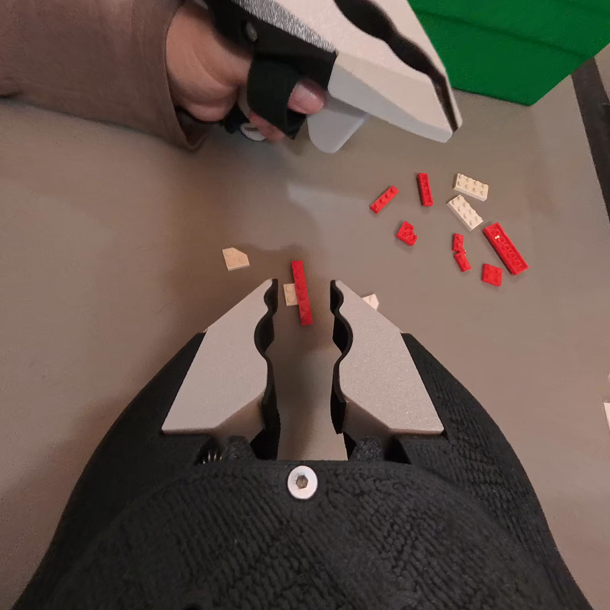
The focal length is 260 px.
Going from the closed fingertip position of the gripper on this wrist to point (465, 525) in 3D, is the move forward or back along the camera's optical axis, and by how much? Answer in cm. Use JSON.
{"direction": "back", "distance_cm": 10.9}

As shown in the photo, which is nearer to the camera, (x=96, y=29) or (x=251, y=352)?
(x=251, y=352)

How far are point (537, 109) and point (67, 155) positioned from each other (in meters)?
0.458

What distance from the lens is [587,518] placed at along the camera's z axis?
0.598ft

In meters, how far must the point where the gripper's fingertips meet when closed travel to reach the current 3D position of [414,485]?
0.116

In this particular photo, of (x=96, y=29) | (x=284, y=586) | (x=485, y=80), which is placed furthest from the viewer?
(x=485, y=80)

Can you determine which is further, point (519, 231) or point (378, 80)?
point (519, 231)

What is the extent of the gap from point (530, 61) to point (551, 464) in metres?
0.351

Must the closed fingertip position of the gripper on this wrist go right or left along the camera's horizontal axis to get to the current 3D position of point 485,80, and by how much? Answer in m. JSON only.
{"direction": "right", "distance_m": 0.184}

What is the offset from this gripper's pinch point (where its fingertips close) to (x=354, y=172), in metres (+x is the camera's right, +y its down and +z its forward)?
(0.044, -0.103, 0.072)

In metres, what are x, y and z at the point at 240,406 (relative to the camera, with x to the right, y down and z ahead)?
(-0.017, 0.027, 0.068)

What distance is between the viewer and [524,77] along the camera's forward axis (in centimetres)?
25.5

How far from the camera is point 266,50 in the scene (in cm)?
10.9

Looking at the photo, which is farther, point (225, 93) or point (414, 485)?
point (225, 93)

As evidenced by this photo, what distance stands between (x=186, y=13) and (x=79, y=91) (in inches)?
3.89

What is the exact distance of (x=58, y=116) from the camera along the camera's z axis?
19.3 cm

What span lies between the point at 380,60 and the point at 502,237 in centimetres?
19.1

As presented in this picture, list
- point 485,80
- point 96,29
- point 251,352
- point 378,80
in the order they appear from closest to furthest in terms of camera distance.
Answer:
1. point 251,352
2. point 378,80
3. point 96,29
4. point 485,80

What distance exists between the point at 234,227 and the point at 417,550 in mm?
196

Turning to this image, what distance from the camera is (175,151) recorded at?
0.661 ft

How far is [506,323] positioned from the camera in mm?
212

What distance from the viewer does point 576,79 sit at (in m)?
0.312

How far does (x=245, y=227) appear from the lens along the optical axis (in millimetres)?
196

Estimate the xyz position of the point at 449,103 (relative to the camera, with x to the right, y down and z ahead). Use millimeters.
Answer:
(69, -96, 122)

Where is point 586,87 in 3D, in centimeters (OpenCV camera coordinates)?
(34.1, -26.4, 31.0)

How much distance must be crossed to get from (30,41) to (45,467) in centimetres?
25.0

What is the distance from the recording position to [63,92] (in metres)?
0.175
